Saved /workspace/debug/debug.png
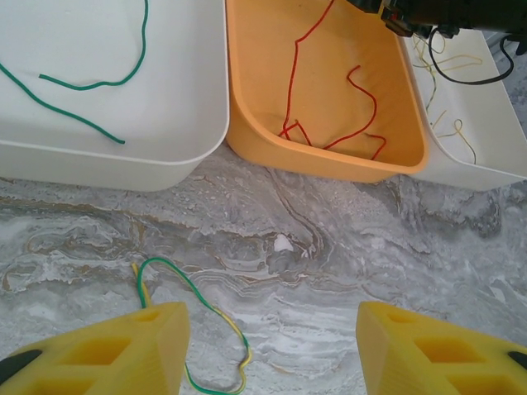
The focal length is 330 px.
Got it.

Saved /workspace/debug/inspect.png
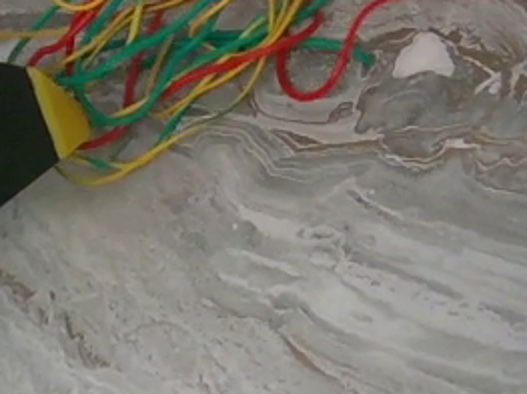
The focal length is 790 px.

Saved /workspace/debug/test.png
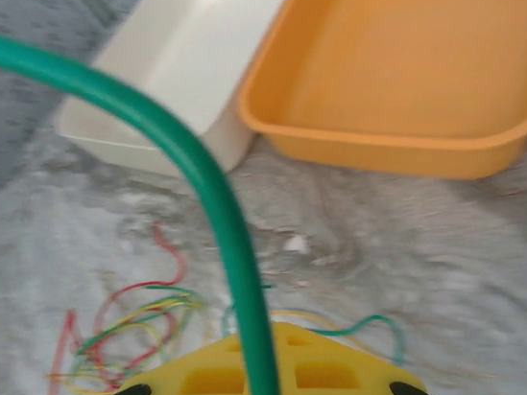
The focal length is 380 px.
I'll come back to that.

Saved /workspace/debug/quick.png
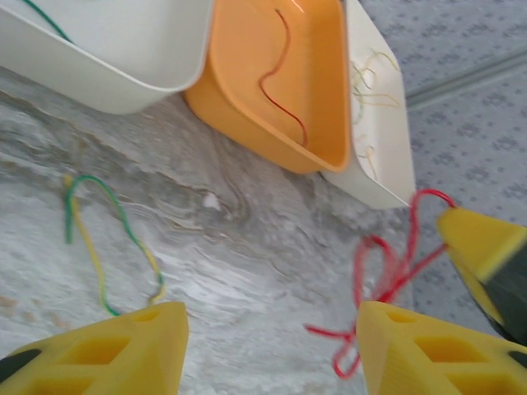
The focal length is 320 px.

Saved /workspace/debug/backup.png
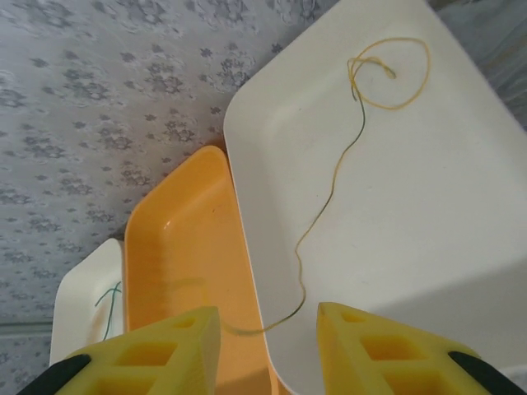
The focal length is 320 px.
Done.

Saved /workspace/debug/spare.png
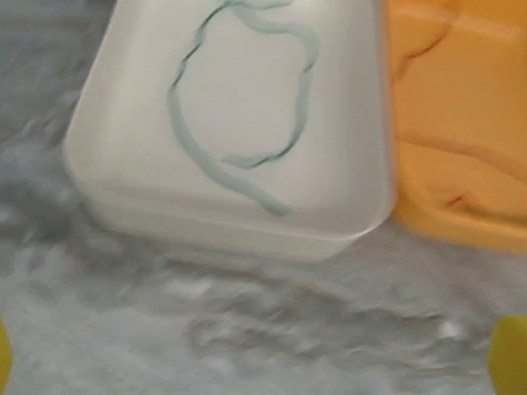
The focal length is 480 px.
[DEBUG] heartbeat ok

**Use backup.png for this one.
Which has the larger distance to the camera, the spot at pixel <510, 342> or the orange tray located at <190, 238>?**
The orange tray located at <190, 238> sits farther back.

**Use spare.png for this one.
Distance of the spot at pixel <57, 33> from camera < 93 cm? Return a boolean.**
True

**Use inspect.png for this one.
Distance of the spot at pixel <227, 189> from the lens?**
It's 29.9 cm away.

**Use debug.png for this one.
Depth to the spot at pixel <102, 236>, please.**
The depth is 25.0 cm.

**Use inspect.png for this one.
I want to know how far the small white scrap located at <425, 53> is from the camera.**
The depth is 28.0 cm.

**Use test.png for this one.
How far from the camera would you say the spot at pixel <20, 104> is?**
Estimated at 66.9 cm.

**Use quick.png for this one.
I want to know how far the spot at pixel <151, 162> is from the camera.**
Estimated at 29.8 cm.

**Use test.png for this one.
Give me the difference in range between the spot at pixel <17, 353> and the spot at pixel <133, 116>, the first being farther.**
35.7 cm, approximately.

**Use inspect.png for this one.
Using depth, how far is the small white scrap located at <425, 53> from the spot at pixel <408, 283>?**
My estimate is 8.3 cm.

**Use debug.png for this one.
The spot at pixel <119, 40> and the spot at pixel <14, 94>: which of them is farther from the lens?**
The spot at pixel <119, 40> is deeper.

